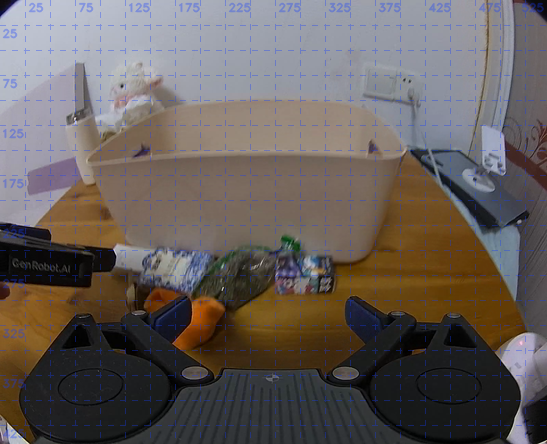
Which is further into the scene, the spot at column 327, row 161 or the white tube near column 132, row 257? The white tube near column 132, row 257 is farther.
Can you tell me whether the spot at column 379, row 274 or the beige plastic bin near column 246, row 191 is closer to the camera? It looks like the beige plastic bin near column 246, row 191 is nearer.
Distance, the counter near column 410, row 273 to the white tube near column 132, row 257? roughly 29.0 cm
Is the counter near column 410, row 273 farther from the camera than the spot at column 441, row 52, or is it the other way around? The spot at column 441, row 52.
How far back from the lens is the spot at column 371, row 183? The camera is 17.1 cm from the spot at column 371, row 183.
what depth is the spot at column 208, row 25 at Maybe 44.4 cm.
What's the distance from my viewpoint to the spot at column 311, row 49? I'd say 48.6 cm.
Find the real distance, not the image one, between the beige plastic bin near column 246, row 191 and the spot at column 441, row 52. Straight line: 70.8 cm.
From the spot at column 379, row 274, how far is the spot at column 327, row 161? Around 13.4 cm.
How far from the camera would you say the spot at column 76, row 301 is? About 21.2 cm.
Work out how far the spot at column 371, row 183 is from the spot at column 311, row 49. Somewhere around 52.6 cm.
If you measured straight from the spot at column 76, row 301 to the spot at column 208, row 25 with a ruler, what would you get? Close to 63.8 cm.
